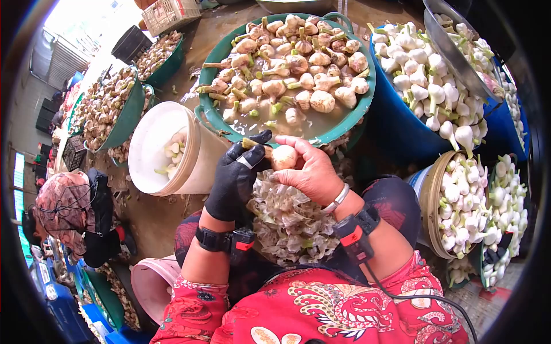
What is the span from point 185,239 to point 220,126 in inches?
11.58

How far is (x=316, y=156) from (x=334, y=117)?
0.750 feet

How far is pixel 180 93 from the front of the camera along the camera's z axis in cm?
94.8

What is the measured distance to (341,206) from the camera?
0.23 meters

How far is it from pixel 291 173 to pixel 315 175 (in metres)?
0.04

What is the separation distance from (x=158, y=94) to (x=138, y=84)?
342 millimetres

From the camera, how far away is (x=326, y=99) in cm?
39.6

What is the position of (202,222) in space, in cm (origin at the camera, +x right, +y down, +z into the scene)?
(-11.7, 9.3, 26.1)

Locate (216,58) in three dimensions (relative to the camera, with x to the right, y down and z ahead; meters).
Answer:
(-0.199, -0.372, 0.505)

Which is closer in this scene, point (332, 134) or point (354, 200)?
point (354, 200)

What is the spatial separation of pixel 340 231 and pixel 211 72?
22.81 inches

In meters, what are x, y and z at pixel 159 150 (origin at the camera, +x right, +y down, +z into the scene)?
(-0.490, -0.064, 0.636)

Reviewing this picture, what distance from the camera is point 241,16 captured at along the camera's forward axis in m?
1.04

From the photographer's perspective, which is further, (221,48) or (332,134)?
(221,48)

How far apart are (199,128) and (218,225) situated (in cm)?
33.4

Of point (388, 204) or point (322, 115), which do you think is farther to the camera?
point (322, 115)

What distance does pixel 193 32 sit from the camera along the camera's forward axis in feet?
3.72

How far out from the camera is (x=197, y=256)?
0.25 metres

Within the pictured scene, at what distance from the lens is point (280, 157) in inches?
10.89

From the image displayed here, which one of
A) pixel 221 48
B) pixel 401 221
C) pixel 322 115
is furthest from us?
pixel 221 48

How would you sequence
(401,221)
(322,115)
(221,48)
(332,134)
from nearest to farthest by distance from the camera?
(401,221) < (332,134) < (322,115) < (221,48)

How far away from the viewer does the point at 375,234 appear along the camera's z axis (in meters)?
0.21

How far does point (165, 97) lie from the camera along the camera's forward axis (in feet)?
3.27
